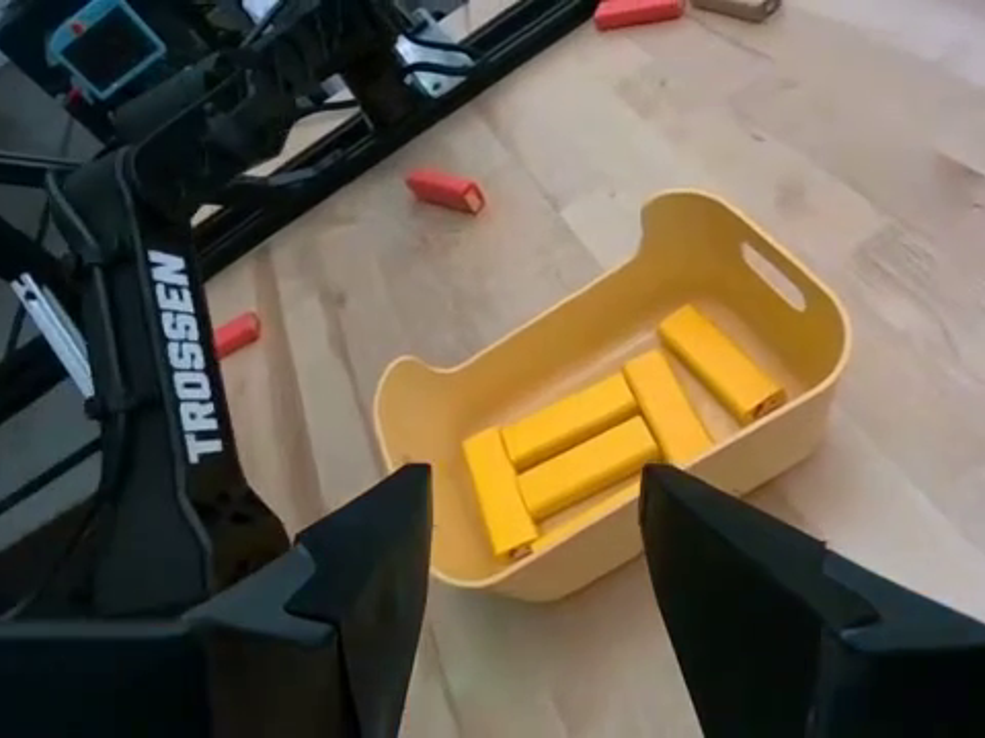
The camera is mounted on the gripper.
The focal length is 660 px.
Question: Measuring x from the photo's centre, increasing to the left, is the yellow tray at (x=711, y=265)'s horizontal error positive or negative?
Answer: negative

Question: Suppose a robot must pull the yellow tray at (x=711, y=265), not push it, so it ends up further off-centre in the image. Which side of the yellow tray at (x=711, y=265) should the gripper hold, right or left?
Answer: right

